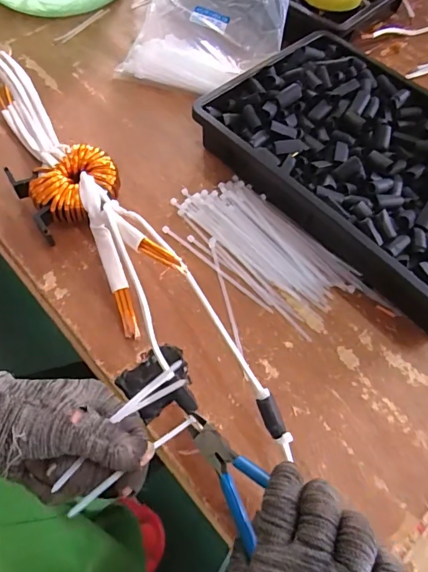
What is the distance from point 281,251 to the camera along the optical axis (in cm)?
46.3

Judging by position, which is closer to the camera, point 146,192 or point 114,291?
point 114,291

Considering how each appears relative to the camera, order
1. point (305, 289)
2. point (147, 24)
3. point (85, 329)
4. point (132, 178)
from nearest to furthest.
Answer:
point (85, 329)
point (305, 289)
point (132, 178)
point (147, 24)

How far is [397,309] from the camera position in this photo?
44.7 cm

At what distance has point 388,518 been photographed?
36.5 centimetres

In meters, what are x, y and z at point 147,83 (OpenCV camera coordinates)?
(-0.093, -0.284, 0.566)

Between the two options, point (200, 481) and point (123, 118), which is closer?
point (200, 481)

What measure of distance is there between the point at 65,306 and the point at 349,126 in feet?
1.24

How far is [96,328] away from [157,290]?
0.234 ft

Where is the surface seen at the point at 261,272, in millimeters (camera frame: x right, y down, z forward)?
(49, -16, 452)

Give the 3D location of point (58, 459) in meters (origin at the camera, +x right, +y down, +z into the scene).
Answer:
(-0.101, 0.111, 0.281)

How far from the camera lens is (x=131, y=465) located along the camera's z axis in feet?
0.94

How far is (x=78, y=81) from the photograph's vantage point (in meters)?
0.56

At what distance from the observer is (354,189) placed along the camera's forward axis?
0.46 m

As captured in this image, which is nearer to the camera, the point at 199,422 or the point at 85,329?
the point at 199,422

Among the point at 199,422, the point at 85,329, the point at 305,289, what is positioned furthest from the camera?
the point at 305,289

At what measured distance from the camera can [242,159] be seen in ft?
1.54

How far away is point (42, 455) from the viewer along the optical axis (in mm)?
276

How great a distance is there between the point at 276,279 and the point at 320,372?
10.1 cm

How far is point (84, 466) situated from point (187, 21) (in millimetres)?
564

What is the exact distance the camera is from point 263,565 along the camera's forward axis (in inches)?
10.29

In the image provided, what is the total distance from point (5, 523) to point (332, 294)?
0.38m

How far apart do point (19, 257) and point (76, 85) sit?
280mm
